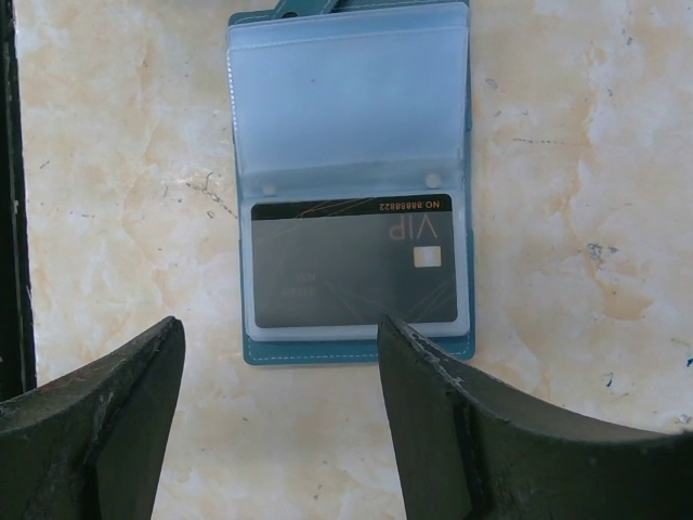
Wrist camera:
the black VIP credit card width, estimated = 53 millimeters
the card holder camera range = 187 millimeters
the black VIP credit card distance to camera = 199 millimeters
the black VIP credit card long side = 85 millimeters
